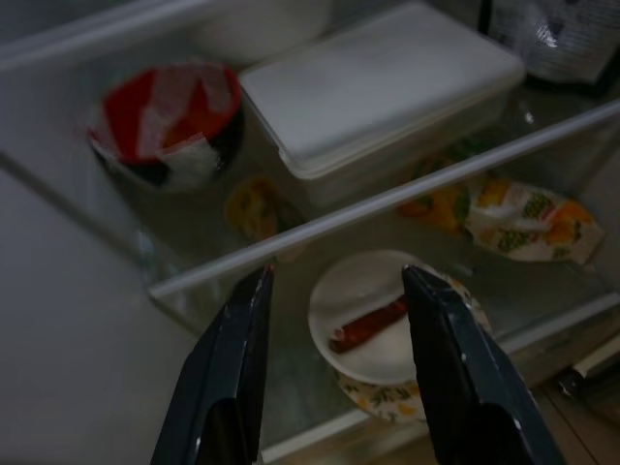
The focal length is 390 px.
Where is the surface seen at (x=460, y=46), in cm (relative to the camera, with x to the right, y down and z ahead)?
(10.1, -12.3, 25.5)

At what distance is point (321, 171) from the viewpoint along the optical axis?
23.2cm

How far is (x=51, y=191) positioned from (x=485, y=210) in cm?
31.5

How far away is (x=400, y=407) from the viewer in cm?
32.0

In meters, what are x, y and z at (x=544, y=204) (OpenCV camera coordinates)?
(0.203, -0.024, 0.329)

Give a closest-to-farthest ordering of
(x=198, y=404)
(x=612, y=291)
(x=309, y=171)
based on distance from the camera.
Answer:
1. (x=198, y=404)
2. (x=309, y=171)
3. (x=612, y=291)

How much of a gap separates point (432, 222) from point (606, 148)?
13.8 centimetres

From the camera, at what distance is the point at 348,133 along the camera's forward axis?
0.23 m

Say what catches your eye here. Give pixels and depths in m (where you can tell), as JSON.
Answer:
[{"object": "matt white plastic box", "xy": [388, 91], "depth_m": 0.239}, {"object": "bowl", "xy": [164, 122]}, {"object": "plate", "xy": [384, 355]}, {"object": "fridge shelves", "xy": [407, 195], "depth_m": 0.250}]

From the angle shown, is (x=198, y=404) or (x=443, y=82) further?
(x=443, y=82)

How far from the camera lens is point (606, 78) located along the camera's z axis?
0.24 metres

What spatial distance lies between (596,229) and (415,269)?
28.6cm

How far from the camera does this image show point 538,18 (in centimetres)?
23.1

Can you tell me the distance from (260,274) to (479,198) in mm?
290

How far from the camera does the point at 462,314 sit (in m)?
0.08

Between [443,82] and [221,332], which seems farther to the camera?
[443,82]

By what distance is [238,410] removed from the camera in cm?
6.9

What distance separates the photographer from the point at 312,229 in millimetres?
245
